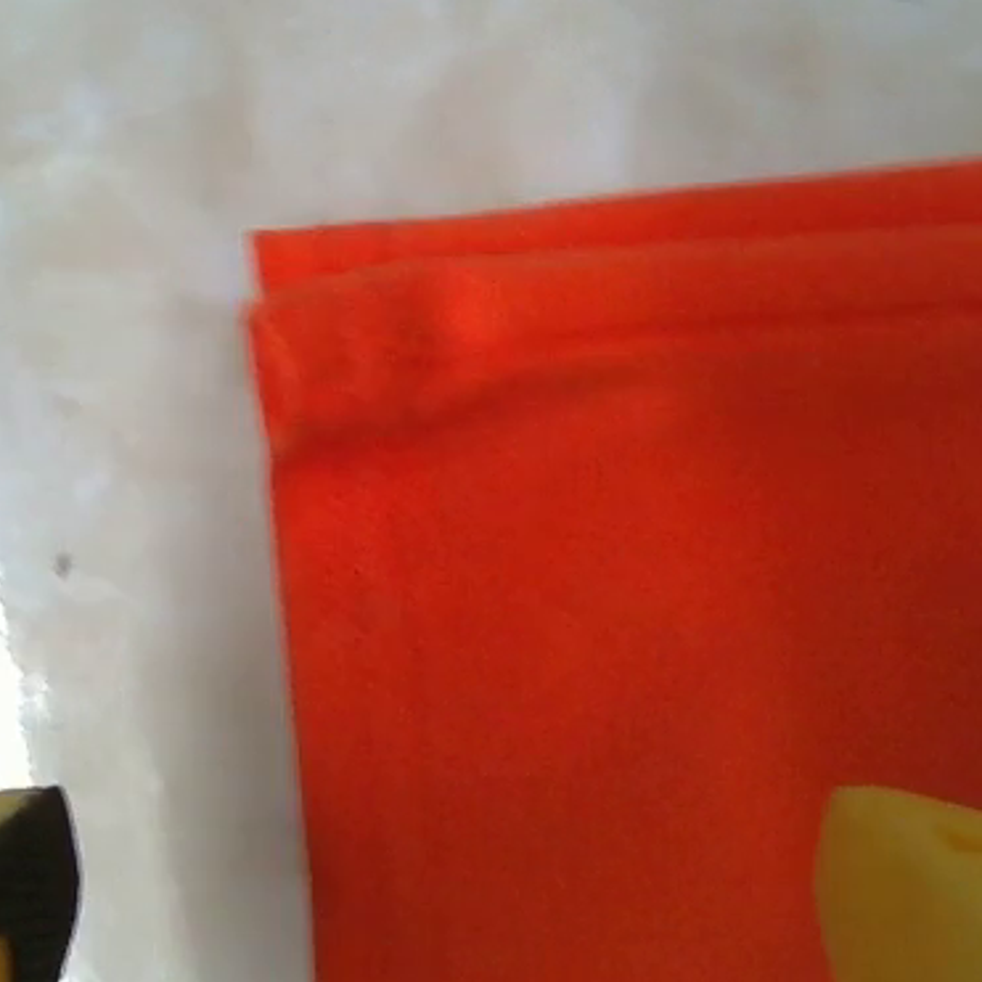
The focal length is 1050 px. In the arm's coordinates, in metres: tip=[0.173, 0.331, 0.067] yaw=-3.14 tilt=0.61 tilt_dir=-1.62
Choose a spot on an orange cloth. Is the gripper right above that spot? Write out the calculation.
Orange cloth: at (700, 509)
Spot straight below the gripper: (428, 759)
Offset right in the image: about 0.039 m
Offset up in the image: about 0.035 m
Image right, in the arm's axes = (cos(yaw), sin(yaw)) = (cos(-3.14), sin(-3.14)) = (-1.000, -0.002)
Image up, in the arm's axes = (-sin(yaw), cos(yaw)) = (0.002, -1.000)
Move = offset right * image right + offset up * image up = 0.039 * (-1.000, -0.002) + 0.035 * (0.002, -1.000) = (-0.039, -0.035) m
Goal = tip + move = (0.173, 0.331) + (-0.039, -0.035) = (0.134, 0.296) m
Length of the move = sqrt((-0.039)^2 + (-0.035)^2) = 0.052 m
Lined up (within 0.02 m)? 0.052 >= 0.02, so no
